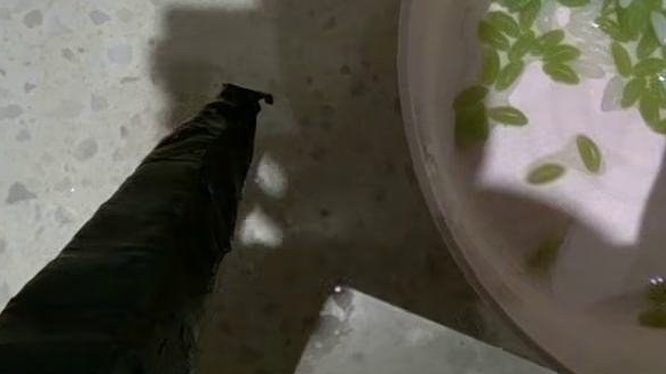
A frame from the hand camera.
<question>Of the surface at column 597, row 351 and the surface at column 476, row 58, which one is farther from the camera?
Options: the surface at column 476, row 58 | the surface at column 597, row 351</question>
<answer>the surface at column 476, row 58</answer>
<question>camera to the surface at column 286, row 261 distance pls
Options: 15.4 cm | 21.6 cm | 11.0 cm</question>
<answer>15.4 cm</answer>
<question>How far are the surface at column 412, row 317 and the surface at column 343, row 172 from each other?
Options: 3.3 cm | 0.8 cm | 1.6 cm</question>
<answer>3.3 cm</answer>
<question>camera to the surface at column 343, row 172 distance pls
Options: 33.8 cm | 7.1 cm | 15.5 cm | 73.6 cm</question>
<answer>15.5 cm</answer>
